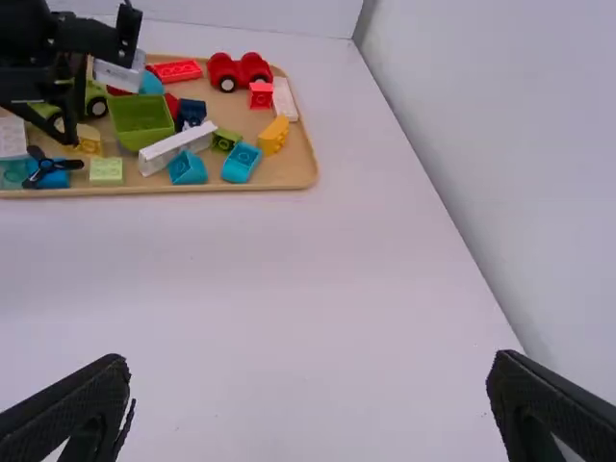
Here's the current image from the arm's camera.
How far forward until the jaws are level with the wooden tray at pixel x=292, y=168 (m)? 0.420
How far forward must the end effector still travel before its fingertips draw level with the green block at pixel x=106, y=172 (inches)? 12.7
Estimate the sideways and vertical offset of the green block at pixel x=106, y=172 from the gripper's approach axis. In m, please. left by 0.221 and down by 0.043
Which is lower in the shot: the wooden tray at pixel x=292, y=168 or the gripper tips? the gripper tips
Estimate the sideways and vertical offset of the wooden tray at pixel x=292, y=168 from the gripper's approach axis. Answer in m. left by 0.025 and down by 0.067
